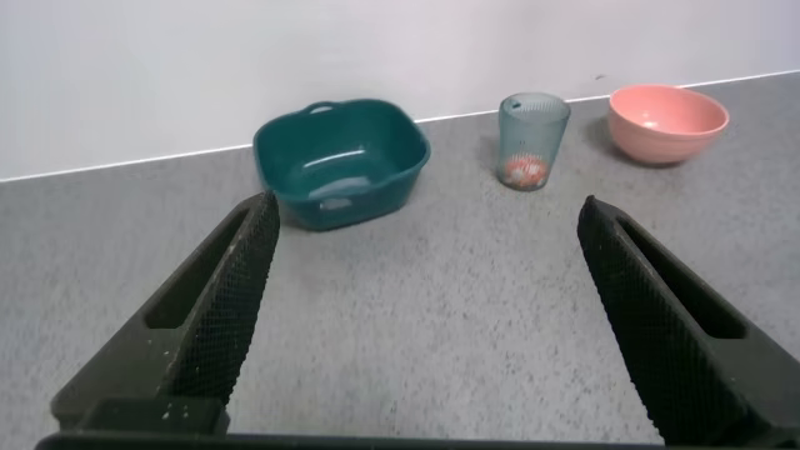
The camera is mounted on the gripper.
need width of the cup
A) 35mm
B) 8mm
C) 17mm
D) 74mm
D

Roughly how long would you say the cup is?
A) 131mm
B) 93mm
A

The cup or the tub, farther from camera?
A) the cup
B) the tub
B

